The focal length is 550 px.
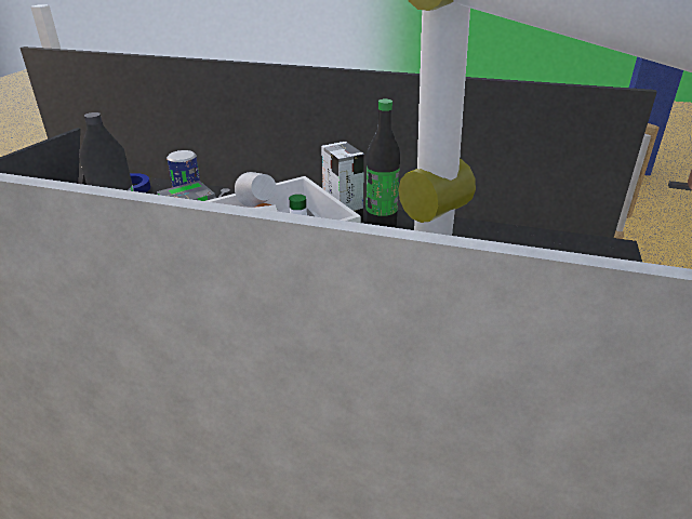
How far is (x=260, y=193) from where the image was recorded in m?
1.245

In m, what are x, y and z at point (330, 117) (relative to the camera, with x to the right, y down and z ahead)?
(-0.046, -0.421, 1.627)

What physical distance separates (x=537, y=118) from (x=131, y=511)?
131.9 cm

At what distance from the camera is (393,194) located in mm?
1281

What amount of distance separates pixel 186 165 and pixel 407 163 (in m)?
0.631

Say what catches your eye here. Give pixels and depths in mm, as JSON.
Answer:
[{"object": "box", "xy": [344, 174], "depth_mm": 1275}, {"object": "can", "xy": [183, 168], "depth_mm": 1426}, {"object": "bottle", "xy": [383, 171], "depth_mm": 1242}, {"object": "cup", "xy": [254, 188], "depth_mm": 1238}]

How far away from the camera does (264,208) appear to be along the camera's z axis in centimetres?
123.1

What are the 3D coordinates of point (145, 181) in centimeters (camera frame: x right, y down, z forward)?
(-55.2, -21.6, 151.4)

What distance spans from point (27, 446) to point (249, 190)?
2.180 ft

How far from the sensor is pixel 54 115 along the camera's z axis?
6.294 ft

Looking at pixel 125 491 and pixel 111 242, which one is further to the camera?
pixel 125 491

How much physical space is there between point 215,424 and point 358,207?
680mm

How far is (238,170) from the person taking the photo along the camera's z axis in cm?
181.7

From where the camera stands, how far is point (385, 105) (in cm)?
118.5

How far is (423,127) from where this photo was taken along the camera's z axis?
102.6cm

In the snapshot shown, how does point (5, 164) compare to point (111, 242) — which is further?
point (5, 164)

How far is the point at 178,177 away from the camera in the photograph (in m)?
1.440

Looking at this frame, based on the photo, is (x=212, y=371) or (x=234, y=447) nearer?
(x=212, y=371)
